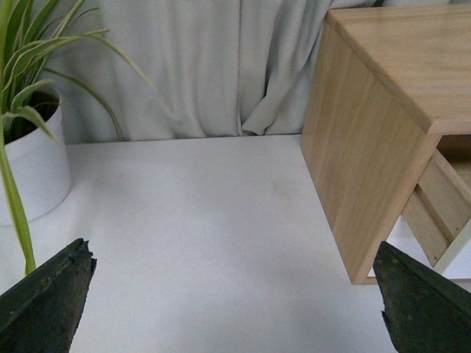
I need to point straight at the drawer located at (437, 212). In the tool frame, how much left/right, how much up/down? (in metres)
right by 0.169 metres; down by 0.076 metres

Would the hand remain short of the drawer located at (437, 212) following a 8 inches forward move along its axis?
no

